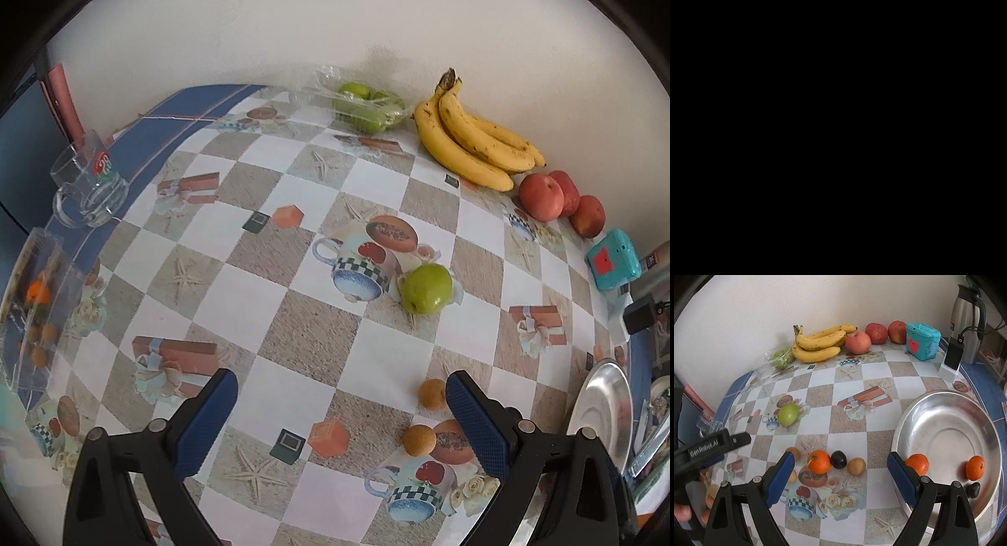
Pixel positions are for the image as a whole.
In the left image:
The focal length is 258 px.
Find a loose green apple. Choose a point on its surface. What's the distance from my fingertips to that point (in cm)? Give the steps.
Where the fingertips would meet: pixel (338, 362), depth ≈ 13.1 cm
Loose green apple: pixel (427, 288), depth ≈ 18.9 cm
Ahead = object depth - fingertip depth = 18.9 - 13.1 = 5.8 cm
Right of the fingertips ≈ 6.7 cm
Down from the fingertips ≈ -4.0 cm
Total distance = √(ahead² + right² + down²) = √(5.8² + 6.7² + (-4.0)²) = 9.7 cm
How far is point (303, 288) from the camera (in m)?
0.215
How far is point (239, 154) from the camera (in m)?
0.267
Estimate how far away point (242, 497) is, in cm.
14.4
